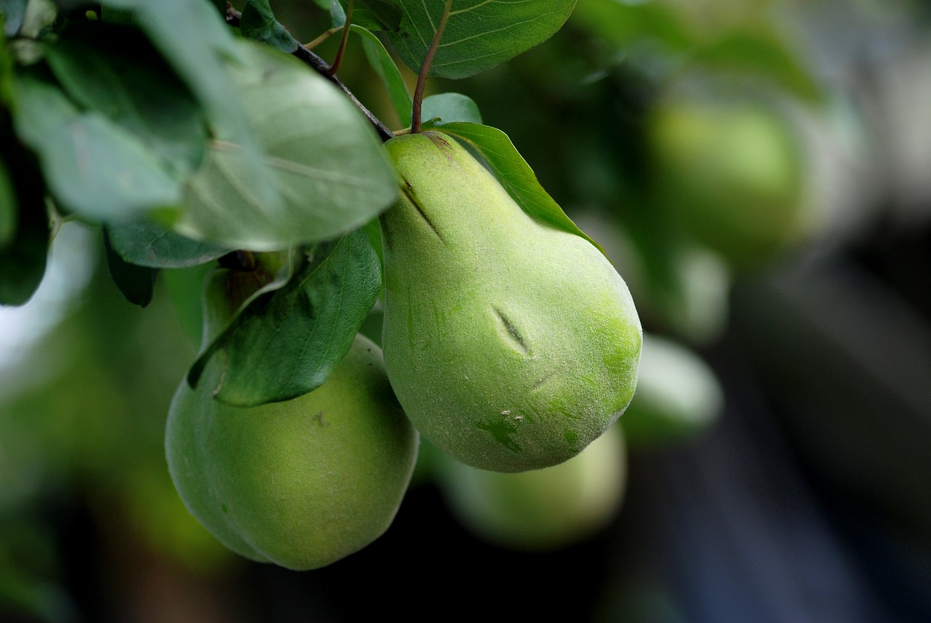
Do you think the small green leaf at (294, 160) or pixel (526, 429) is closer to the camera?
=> the small green leaf at (294, 160)
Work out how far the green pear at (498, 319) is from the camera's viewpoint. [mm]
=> roughly 383mm
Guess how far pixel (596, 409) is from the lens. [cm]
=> roughly 39.1cm
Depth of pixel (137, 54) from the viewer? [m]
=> roughly 0.333m
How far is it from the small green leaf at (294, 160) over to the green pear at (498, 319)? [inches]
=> roughly 3.3in
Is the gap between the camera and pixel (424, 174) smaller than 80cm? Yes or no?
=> yes
